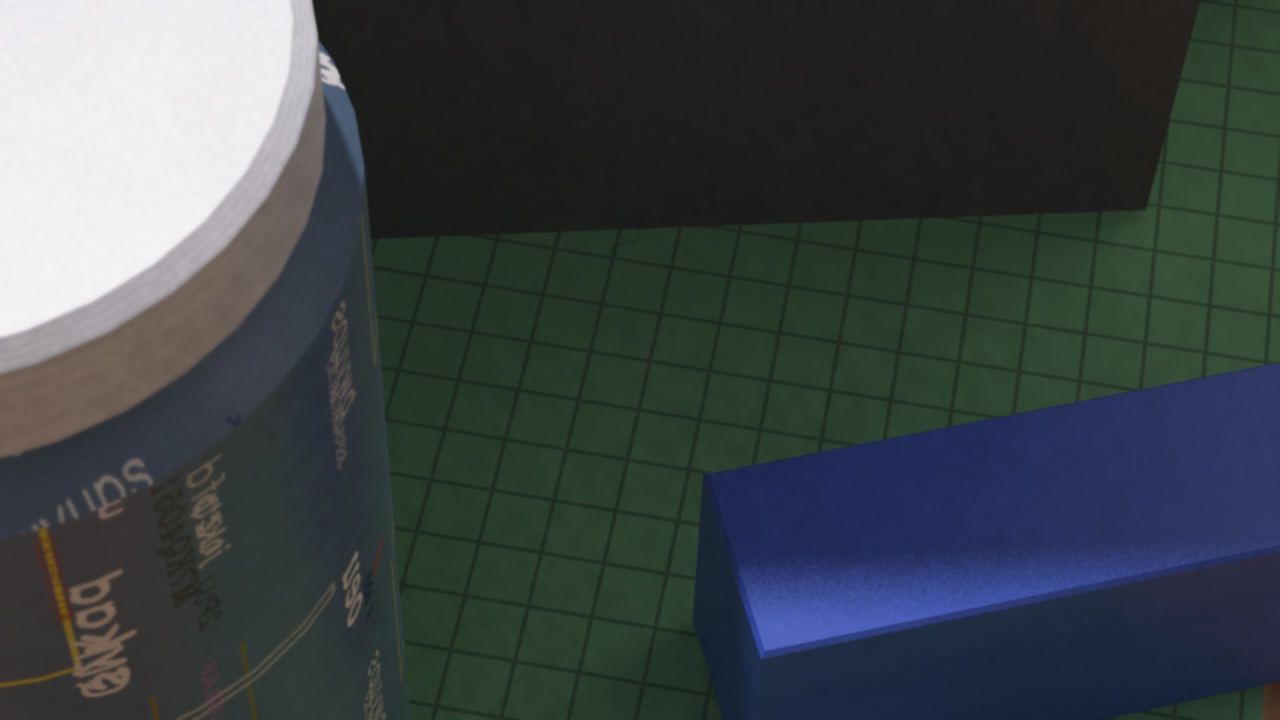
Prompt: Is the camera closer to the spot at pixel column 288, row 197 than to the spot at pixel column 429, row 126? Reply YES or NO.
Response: YES

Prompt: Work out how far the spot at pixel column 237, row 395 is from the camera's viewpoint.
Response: 24.9cm

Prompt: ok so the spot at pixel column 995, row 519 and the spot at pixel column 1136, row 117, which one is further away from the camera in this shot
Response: The spot at pixel column 1136, row 117

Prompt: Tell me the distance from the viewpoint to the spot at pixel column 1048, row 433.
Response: 35.9cm

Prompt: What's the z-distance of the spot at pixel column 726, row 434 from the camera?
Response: 40.1cm

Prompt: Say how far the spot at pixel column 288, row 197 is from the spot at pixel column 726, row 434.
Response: 16.2cm

